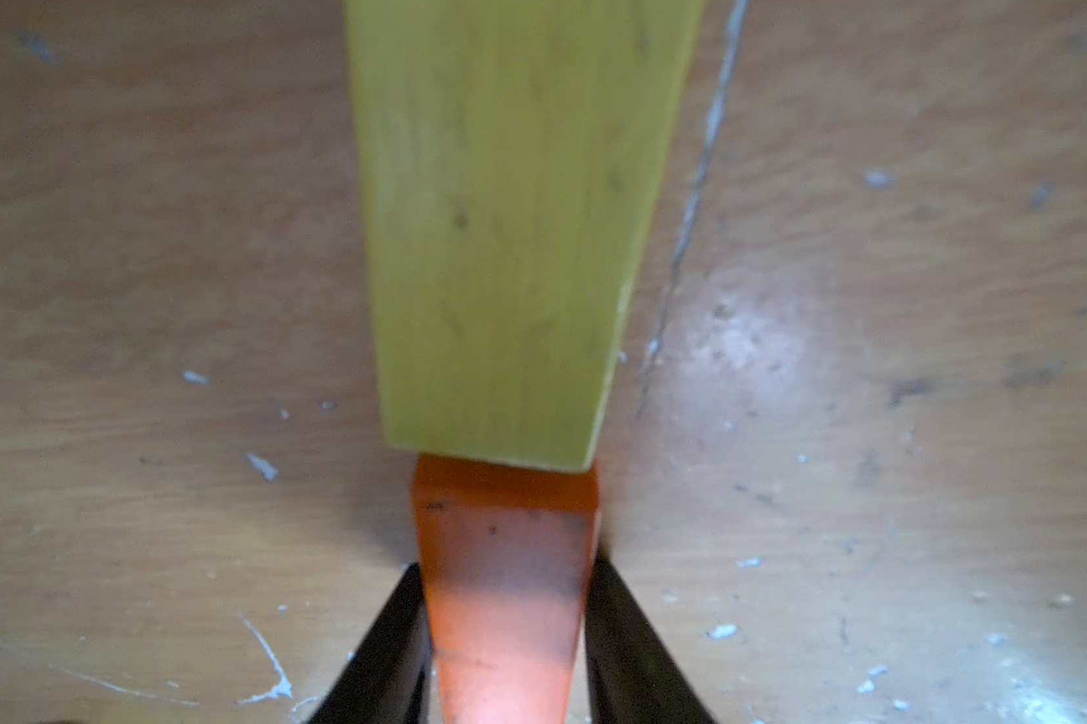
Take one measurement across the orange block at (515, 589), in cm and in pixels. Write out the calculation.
True span ~ 2.9 cm
Opposite edges: (424, 589), (587, 589)
Apparent span = 587 - 424 = 163 px
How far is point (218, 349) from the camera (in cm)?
6.9
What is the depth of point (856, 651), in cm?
10.4
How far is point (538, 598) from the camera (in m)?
0.075
